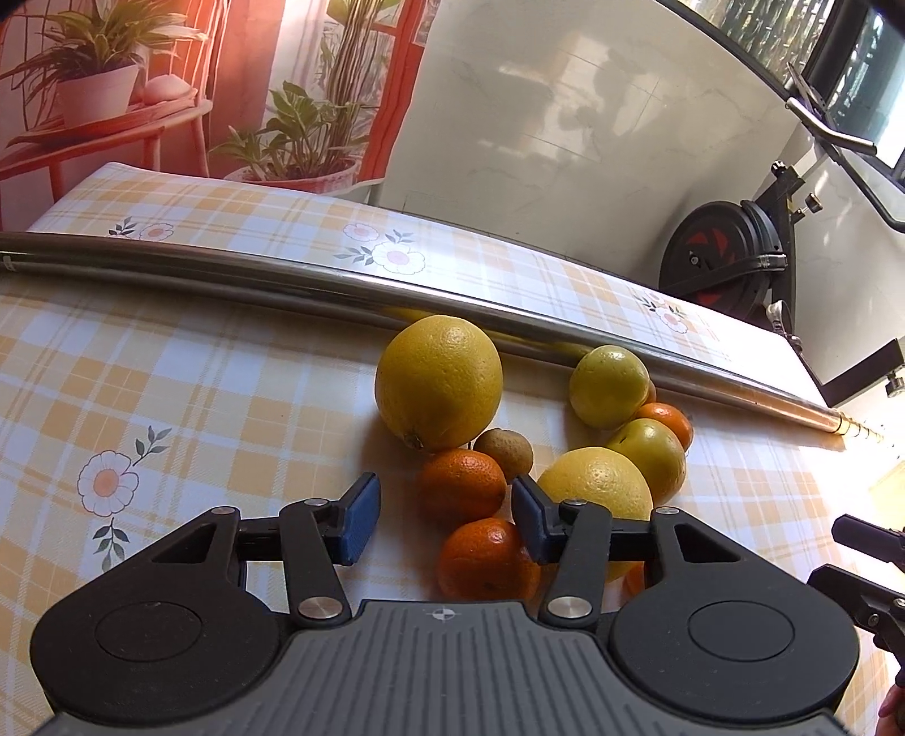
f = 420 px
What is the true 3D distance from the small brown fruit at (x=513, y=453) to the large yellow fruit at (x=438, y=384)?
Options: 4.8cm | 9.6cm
4.8cm
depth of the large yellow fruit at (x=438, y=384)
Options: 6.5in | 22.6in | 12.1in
6.5in
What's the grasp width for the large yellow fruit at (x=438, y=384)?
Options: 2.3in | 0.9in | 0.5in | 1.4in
2.3in
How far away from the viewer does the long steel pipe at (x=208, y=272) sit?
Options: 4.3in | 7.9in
7.9in
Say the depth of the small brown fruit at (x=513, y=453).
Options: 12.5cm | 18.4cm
18.4cm
